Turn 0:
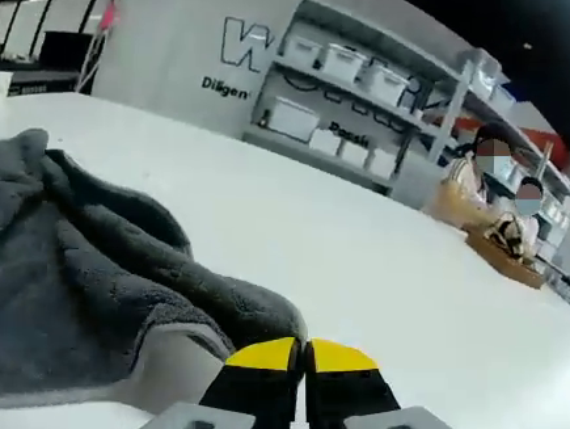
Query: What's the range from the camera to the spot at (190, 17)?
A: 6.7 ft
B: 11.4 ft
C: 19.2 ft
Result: A
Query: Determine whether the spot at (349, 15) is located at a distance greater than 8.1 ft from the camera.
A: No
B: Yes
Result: A
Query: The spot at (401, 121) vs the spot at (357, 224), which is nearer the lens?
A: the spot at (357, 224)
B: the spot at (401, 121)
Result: A
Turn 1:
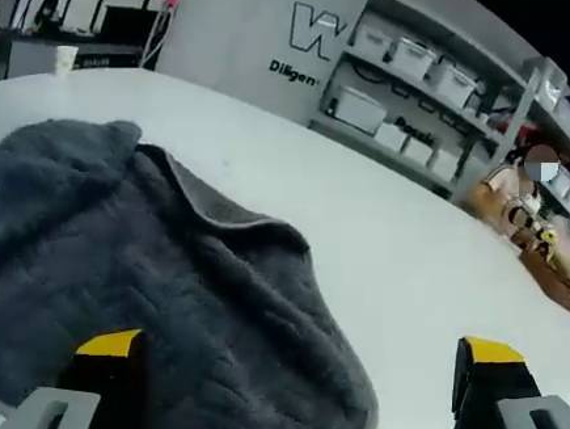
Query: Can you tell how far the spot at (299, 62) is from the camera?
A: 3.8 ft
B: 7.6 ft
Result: B
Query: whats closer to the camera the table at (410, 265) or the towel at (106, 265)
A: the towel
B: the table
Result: A
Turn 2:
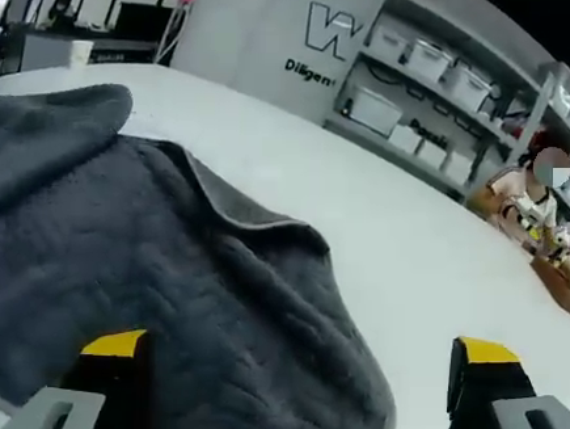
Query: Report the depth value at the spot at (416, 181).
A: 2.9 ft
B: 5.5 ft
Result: A
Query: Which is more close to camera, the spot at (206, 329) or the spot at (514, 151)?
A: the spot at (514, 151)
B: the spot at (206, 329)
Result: B
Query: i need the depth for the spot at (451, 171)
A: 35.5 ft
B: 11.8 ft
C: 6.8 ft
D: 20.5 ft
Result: C
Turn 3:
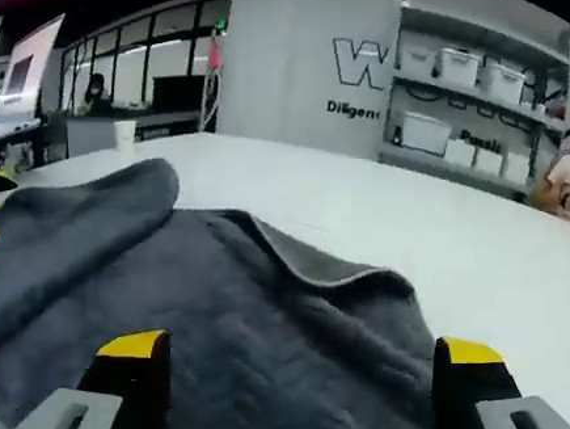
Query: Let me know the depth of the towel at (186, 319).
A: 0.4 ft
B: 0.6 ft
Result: B
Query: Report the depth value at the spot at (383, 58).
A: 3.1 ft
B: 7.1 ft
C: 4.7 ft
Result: B
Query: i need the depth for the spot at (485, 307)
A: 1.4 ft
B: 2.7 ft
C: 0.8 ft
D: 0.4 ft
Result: C
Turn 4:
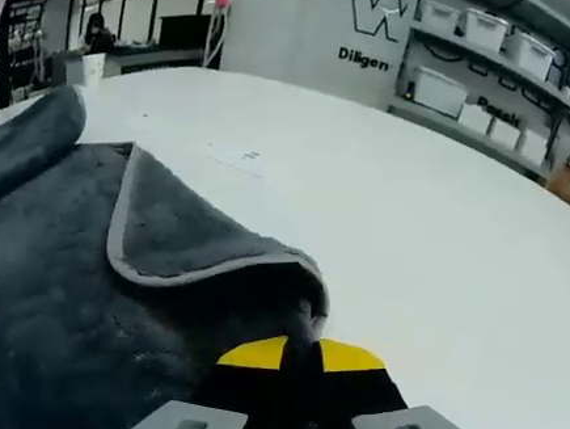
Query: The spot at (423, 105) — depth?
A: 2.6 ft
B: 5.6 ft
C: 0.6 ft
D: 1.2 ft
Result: B
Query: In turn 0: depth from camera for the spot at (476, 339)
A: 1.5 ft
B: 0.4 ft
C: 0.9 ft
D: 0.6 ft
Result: C
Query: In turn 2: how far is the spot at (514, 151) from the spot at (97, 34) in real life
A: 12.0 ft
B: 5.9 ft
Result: A
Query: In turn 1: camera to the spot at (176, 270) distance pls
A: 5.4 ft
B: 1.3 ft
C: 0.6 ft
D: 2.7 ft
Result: C
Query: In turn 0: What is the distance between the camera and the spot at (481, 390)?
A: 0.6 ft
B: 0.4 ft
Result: A
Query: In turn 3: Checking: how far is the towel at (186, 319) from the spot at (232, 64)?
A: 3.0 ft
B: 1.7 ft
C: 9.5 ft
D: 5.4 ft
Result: C
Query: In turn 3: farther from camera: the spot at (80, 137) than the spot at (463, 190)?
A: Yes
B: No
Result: A
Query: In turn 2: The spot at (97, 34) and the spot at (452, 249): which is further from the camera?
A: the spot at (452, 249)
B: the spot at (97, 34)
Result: B
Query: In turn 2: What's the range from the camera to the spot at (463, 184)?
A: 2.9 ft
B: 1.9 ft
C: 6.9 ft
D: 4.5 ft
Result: C
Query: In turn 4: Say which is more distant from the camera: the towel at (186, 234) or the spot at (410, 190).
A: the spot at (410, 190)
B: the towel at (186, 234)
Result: A
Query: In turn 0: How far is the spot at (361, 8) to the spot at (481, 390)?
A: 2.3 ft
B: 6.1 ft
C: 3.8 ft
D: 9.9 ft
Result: D
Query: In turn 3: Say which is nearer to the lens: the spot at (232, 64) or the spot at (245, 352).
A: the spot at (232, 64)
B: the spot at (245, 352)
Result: B
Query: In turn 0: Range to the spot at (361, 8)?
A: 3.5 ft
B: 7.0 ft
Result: B
